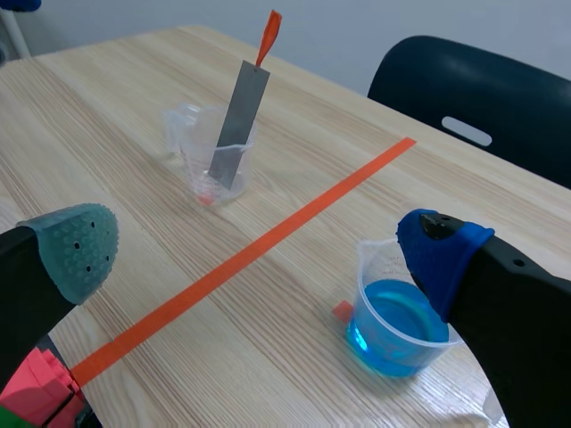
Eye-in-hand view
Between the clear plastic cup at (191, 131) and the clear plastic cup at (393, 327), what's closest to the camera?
Looks like the clear plastic cup at (393, 327).

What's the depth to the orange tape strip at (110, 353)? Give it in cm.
Close to 29.0 cm.

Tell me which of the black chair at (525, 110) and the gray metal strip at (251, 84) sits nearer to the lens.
The gray metal strip is nearer.

